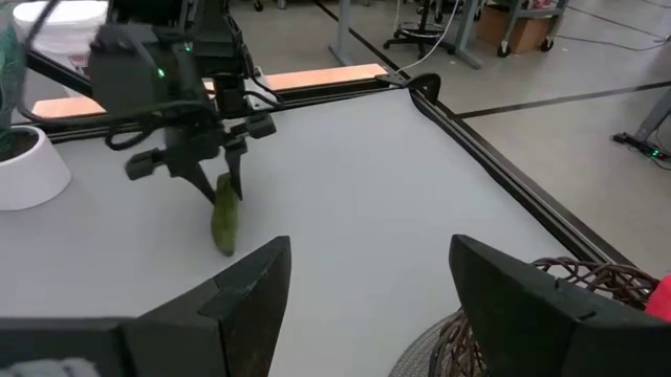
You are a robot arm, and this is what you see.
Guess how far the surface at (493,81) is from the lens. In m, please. About 2.646 m from the camera.
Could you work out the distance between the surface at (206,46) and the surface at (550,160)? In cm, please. ~201.2 cm
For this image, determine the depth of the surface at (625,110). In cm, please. It's 241.5 cm away.
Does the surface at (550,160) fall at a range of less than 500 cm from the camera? yes
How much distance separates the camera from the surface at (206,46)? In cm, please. I'd say 51.9 cm.
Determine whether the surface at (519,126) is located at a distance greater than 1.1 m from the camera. yes
